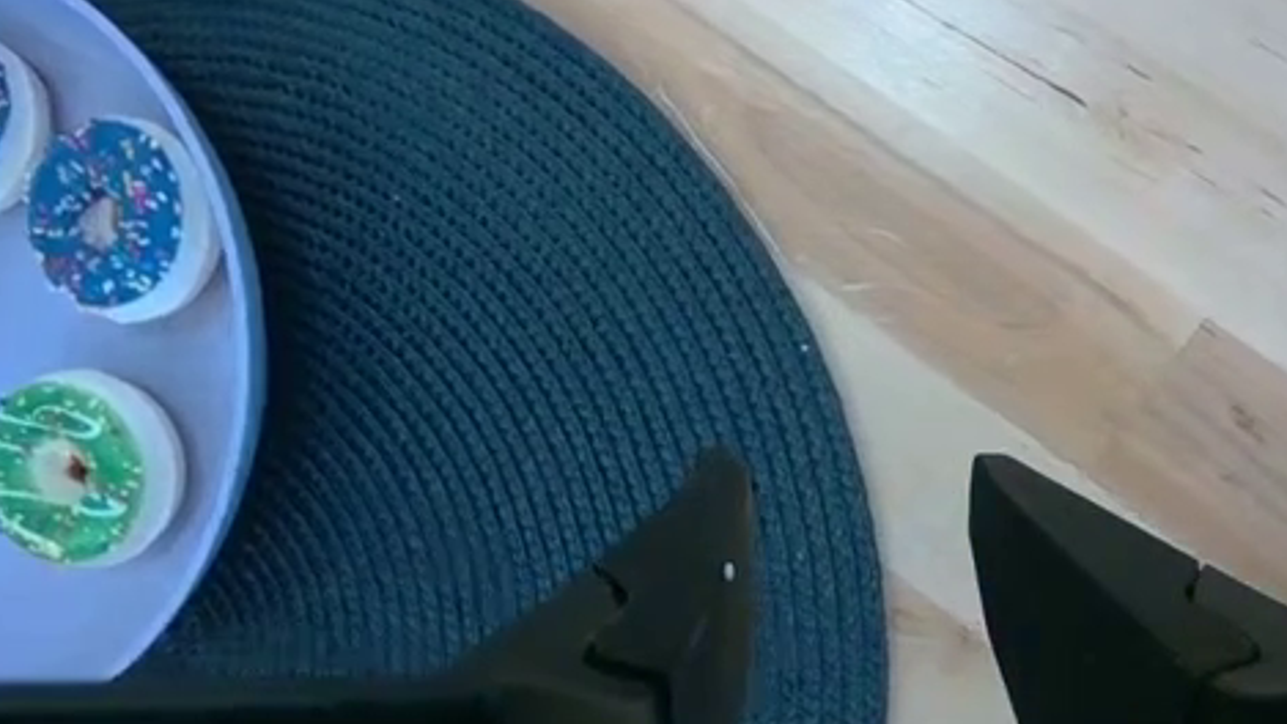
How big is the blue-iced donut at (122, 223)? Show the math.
Real size ≈ 4.6 cm
Edge pixels: (74, 129), (166, 313)
Apparent size = √((166 − 74)² + (313 − 129)²) = 206 px
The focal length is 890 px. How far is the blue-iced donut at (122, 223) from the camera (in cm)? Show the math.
Distance from the camera = focal length × real size ÷ apparent size = 890 × 4.6 ÷ 206 = 19.9 cm
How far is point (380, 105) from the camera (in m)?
0.217
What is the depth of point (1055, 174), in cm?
19.4
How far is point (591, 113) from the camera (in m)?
0.207
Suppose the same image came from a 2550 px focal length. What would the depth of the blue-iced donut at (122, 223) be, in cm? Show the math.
Distance from the camera = focal length × real size ÷ apparent size = 2550 × 4.6 ÷ 206 = 56.9 cm
